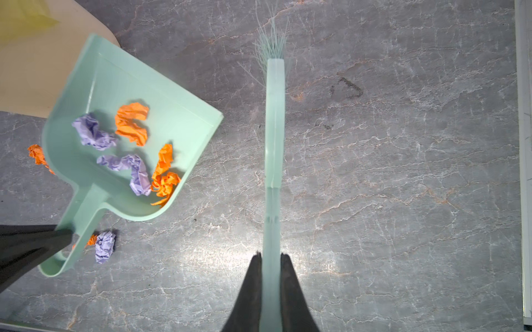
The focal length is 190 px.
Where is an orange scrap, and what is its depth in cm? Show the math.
Location: (132, 112)
Edge pixels: (130, 141), (132, 103)
Size in pixels = √((132 - 130)² + (141 - 103)²) = 38 px
True size ≈ 3.7 cm
Depth = focal length × true size / size in pixels = 190 × 3.7 / 38 = 18.5 cm
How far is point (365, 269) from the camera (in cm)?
28.1
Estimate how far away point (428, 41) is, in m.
0.282
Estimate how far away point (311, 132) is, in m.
0.299
